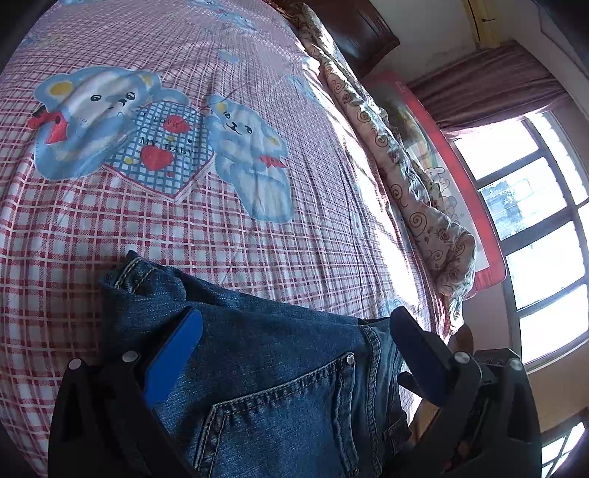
Guess how far the point at [288, 278] is from the lens. (in meters) Format: JSON
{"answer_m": 0.199}
Estimate the distance that separates the point at [367, 237] and the point at [230, 437]. (in meters) Format: JSON
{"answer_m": 0.361}
How much distance separates the camera from the point at [241, 60], in meters? Format: JSON
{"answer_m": 0.315}
Quick one: the point at [180, 391] nearer the lens than the point at [238, 148]? Format: JSON
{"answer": true}
